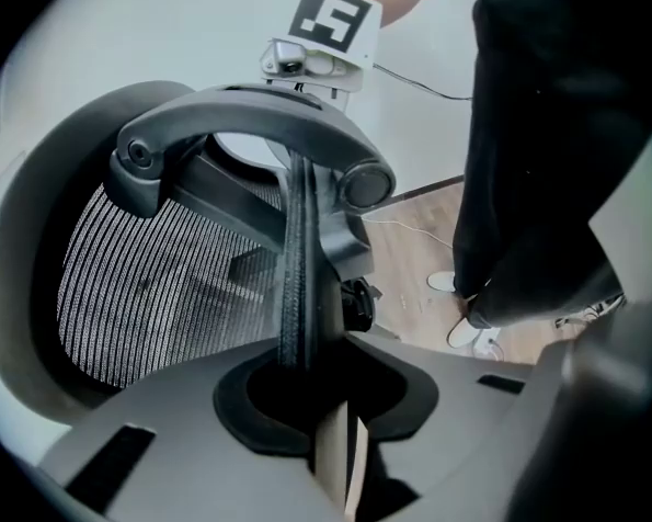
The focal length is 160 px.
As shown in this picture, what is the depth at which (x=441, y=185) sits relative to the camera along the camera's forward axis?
44.18 inches

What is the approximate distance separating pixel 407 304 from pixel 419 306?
0.240 feet

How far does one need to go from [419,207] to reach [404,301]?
28.64 inches

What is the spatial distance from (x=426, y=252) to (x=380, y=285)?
381mm

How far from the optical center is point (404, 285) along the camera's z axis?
38.80 inches

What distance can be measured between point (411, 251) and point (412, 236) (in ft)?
0.404

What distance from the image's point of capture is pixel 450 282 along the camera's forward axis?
815 millimetres

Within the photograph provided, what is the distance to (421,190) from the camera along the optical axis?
46.04 inches

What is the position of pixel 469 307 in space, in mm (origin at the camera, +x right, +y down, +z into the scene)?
(807, 265, 744)

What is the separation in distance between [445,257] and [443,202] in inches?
18.42

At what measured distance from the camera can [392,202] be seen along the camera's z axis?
126.1 centimetres

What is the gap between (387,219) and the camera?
1.231 m

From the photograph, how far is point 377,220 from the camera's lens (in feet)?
4.144

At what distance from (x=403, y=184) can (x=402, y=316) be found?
38.60 inches

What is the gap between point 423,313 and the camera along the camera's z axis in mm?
872

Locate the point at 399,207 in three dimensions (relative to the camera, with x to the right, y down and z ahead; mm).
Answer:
(588, -426, 1227)

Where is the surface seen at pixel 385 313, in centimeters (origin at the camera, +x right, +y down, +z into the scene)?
(36.7, 32.4, 97.2)

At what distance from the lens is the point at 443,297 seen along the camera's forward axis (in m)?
0.853
